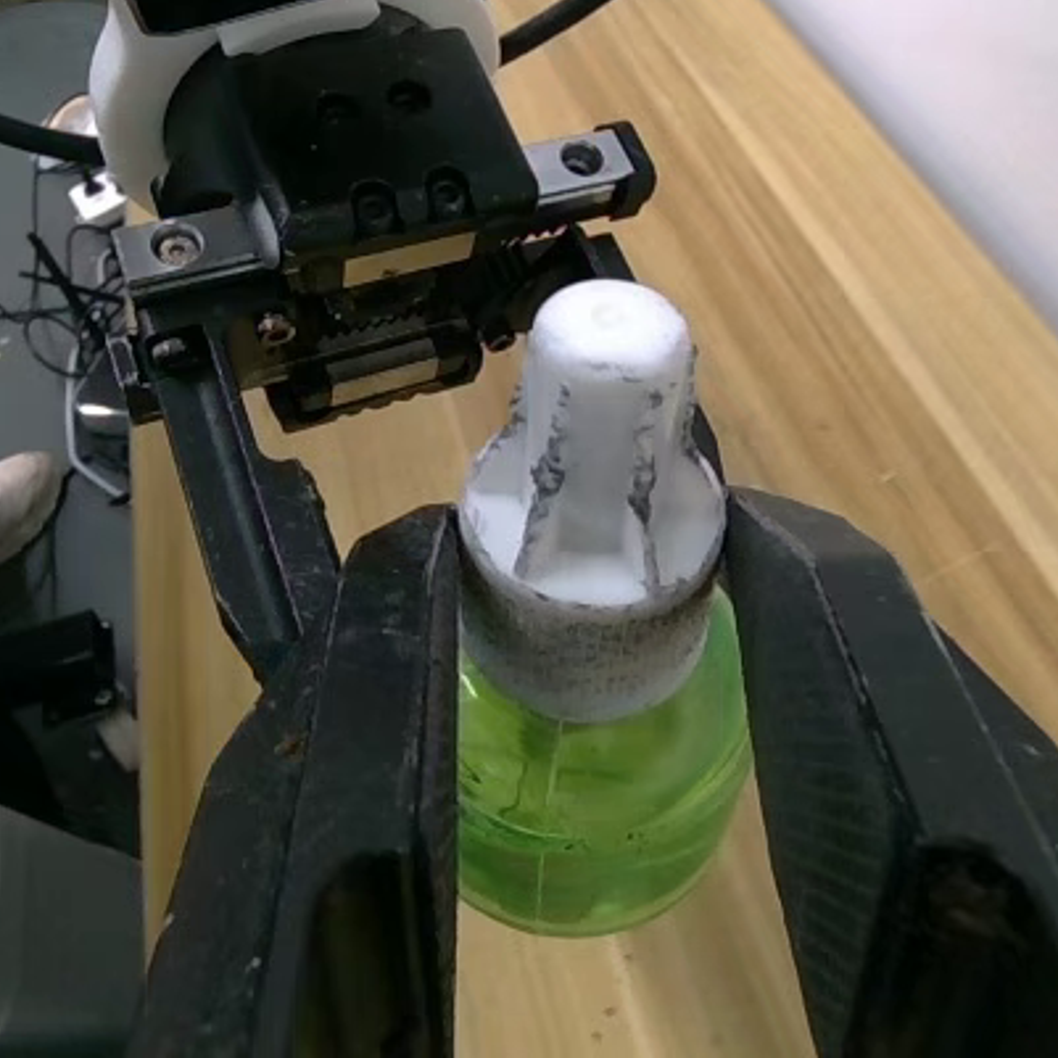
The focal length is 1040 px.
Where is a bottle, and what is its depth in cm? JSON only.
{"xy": [602, 708], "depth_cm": 9.9}
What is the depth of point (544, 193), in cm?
14.5
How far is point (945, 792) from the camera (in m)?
0.061
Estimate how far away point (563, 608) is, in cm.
9.1
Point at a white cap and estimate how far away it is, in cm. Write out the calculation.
Pixel: (592, 515)
Edges: (465, 501), (721, 501)
Size in pixels = 721 - 465 = 256 px
Actual size: about 2.4 cm
Distance = focal length * actual size / size in pixels = 1040 * 2.4 / 256 = 9.8 cm
